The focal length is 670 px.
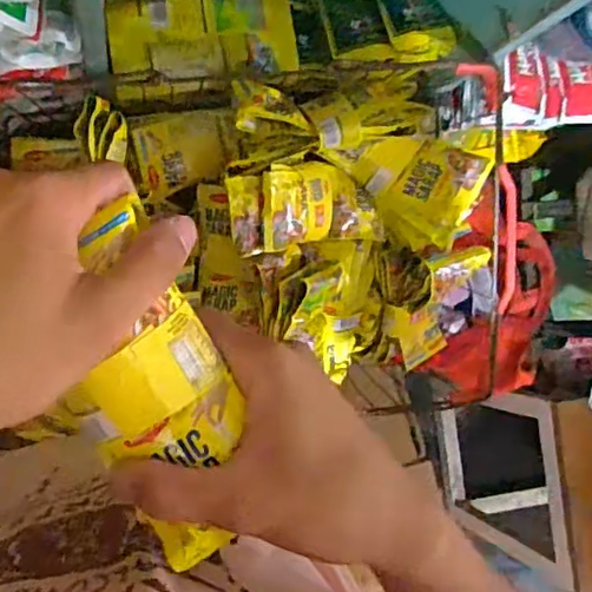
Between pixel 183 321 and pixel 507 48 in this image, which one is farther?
pixel 507 48

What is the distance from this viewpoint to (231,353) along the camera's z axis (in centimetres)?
30.1

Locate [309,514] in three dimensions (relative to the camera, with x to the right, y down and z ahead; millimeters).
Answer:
(4, 90, 277)

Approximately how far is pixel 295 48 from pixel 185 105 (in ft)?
0.412

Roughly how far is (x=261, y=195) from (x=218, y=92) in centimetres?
10.6

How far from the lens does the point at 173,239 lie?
27.2 centimetres

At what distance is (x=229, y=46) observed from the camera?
60.9cm

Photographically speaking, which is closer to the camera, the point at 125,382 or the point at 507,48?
the point at 125,382

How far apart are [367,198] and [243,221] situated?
0.136m

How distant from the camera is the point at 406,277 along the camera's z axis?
65.4 centimetres

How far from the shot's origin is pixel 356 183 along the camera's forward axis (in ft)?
2.105

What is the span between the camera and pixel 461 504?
1492 millimetres

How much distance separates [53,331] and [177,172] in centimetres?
39.3

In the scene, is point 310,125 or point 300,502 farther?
point 310,125

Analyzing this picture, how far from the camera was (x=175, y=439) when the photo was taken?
28.1 cm

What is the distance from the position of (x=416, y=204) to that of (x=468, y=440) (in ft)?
3.386

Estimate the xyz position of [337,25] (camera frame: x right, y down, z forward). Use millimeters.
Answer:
(37, -258, 644)

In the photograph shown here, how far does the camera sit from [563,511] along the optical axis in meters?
1.170

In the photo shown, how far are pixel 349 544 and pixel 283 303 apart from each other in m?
0.319

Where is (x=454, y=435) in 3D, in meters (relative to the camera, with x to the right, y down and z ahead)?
(0.339, 0.305, 1.515)

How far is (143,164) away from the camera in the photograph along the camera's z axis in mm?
587
